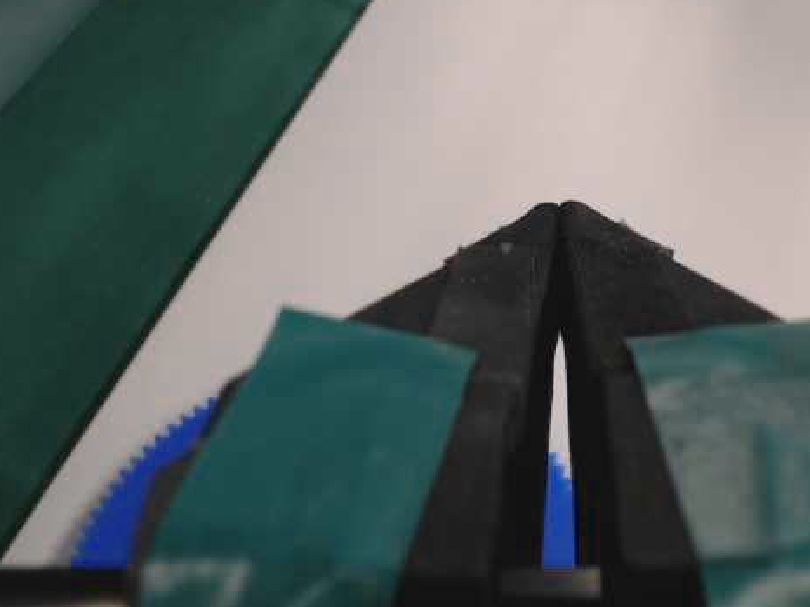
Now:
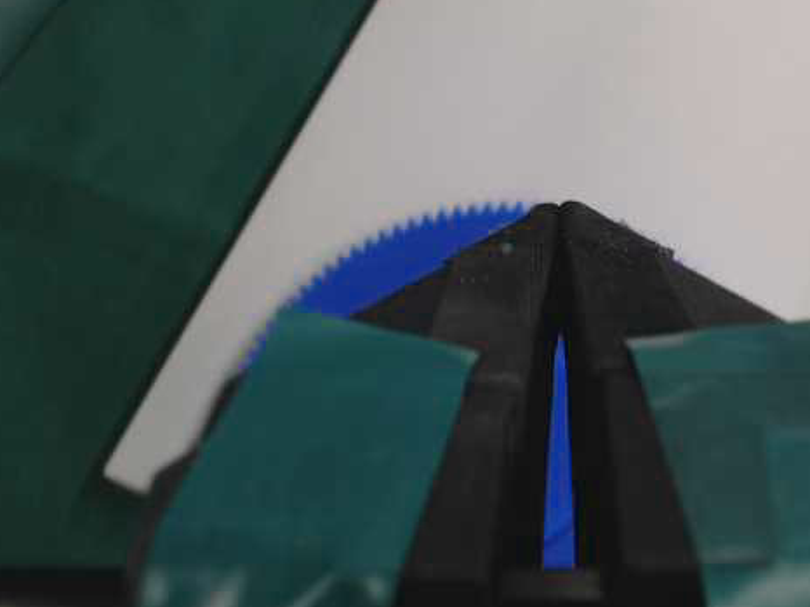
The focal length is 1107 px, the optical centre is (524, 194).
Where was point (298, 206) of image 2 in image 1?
[112, 453]
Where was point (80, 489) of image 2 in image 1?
out of view
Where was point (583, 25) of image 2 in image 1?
[408, 274]
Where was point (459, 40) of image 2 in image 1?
[287, 287]
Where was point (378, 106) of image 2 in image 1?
[202, 352]
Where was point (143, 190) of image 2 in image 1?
out of view
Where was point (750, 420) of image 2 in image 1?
on the gripper
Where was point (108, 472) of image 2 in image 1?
out of view
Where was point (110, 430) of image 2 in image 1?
out of view
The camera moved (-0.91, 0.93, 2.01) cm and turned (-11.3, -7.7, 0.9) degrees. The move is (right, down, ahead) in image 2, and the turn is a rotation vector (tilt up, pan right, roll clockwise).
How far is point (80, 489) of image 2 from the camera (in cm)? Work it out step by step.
Match in image 1: out of view, so can't triangulate
Estimated depth: about 33.8 cm
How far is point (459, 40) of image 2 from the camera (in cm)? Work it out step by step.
Match in image 1: (287, 287)
Lens distortion: small
Without the rotation = (287, 287) rotated by (11.3, 7.7, -0.9) degrees = (439, 70)
Shift in y = 70 - 40 = 30 px
Pixels from centre = 70 - 194 = -124 px
Depth = (focal length * move down - pixels from centre * move ahead) / shift = (1107 * 0.93 - (-124) * 2.01) / 30 = (1029.51 - (-249.24)) / 30 = 1278.75 / 30 = 42.6 cm
